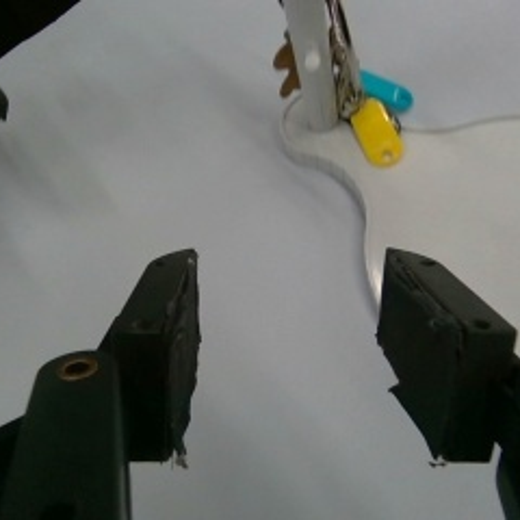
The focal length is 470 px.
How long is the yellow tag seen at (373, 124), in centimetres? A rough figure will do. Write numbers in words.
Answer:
Four centimetres.
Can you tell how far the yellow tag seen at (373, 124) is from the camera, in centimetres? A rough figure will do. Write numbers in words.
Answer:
Twenty-nine centimetres.
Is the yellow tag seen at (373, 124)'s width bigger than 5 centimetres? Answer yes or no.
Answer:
No.
